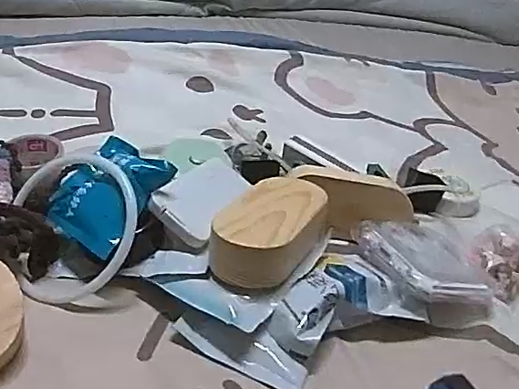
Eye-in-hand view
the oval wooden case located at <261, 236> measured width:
1.9 inches
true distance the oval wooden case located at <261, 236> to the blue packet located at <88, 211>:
3.6 inches
